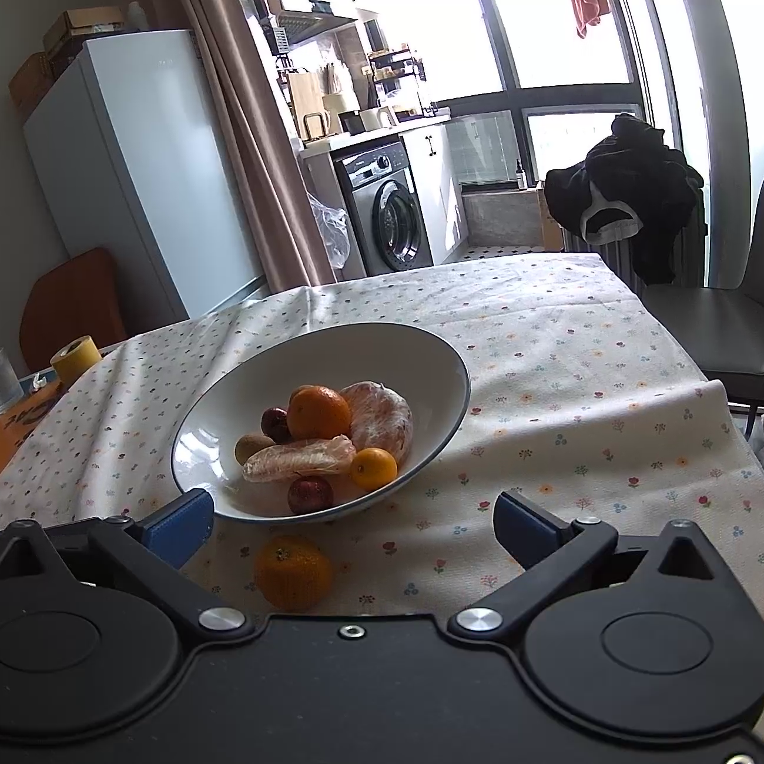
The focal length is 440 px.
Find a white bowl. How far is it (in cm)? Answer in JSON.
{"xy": [409, 359], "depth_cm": 32.5}
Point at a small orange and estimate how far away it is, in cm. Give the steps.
Location: (373, 471)
Opposite edges: (351, 478), (393, 457)
Apparent span = √((393 − 351)² + (478 − 457)²) = 47 px
Actual span ≈ 2.5 cm
Depth = focal length × actual span ÷ apparent span = 440 × 2.5 ÷ 47 = 23.4 cm
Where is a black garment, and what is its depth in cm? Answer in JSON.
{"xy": [631, 166], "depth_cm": 83.6}
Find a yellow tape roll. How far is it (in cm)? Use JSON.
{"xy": [79, 354], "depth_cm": 57.6}
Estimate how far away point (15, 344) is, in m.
1.129
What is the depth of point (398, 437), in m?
0.261
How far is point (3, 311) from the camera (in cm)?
107.7
